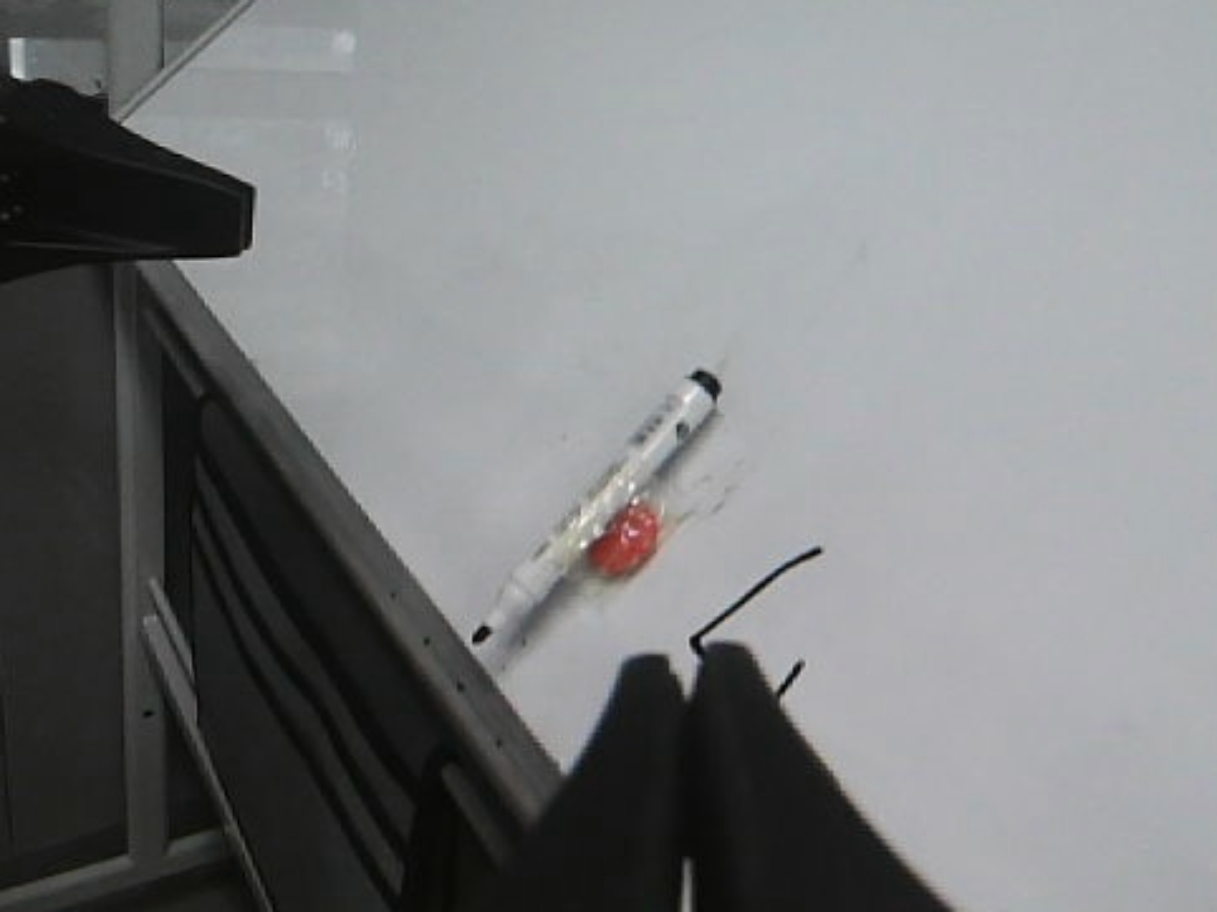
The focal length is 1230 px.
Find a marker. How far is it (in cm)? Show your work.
Position in the image: (688, 408)
Edge pixels: (474, 643), (713, 379)
Size in the image = sqrt((713 - 474)^2 + (643 - 379)^2) = 356 px
Physical size: about 12.9 cm
Depth = focal length * physical size / size in the image = 1230 * 12.9 / 356 = 44.6 cm
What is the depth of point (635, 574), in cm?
44.2
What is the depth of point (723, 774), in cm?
8.8
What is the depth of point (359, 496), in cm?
54.1
